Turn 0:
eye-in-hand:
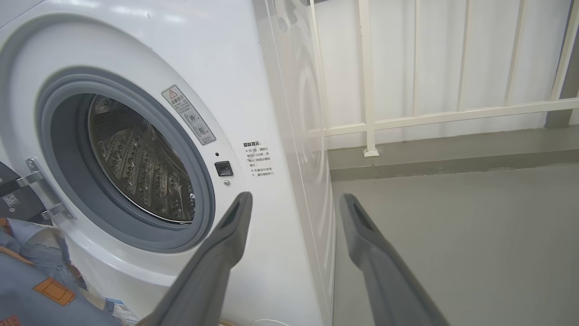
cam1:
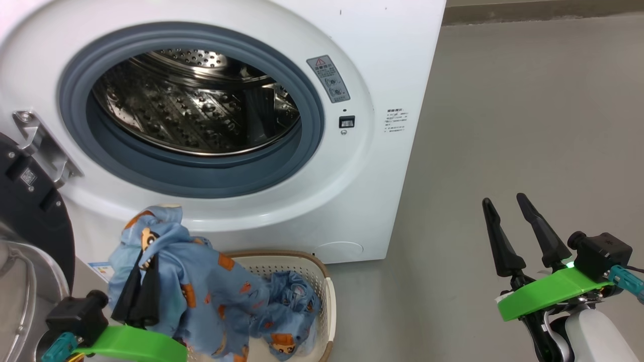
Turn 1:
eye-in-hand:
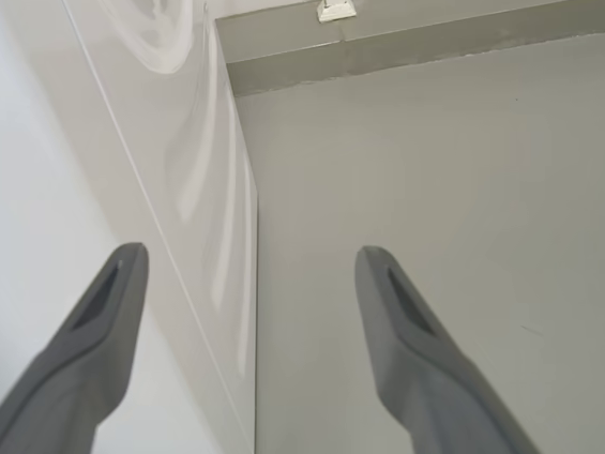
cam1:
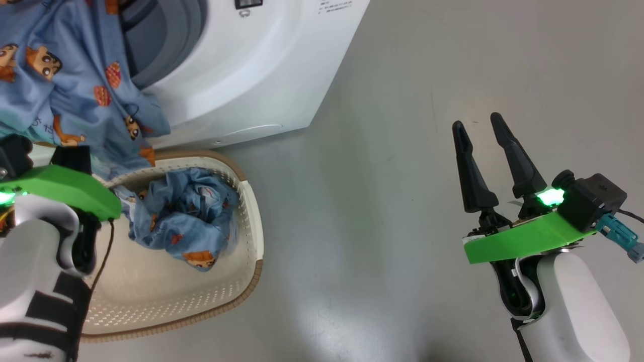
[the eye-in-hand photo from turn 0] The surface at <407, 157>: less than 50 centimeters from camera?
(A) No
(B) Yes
(A)

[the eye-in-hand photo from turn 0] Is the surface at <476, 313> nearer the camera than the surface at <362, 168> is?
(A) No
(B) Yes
(B)

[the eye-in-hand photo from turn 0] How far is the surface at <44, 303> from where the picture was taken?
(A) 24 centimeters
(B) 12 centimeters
(A)

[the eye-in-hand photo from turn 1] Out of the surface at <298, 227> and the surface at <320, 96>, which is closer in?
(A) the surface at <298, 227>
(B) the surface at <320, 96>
(A)

